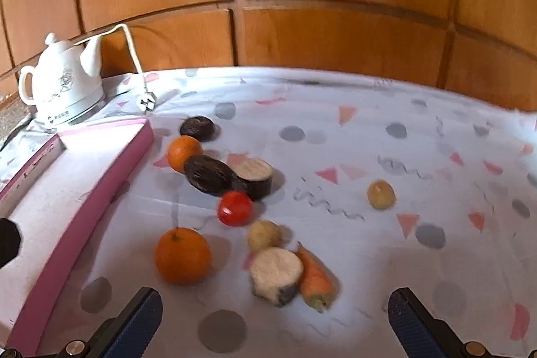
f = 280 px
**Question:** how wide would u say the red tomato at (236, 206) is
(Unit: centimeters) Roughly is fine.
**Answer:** 3 centimeters.

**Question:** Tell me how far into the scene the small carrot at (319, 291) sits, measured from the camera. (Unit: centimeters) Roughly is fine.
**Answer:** 17 centimeters.

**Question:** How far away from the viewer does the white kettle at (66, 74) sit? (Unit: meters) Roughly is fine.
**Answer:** 0.36 meters.

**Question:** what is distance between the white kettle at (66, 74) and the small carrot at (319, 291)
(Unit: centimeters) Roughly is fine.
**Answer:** 54 centimeters.

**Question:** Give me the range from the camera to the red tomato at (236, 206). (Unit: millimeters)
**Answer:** 221 millimeters.

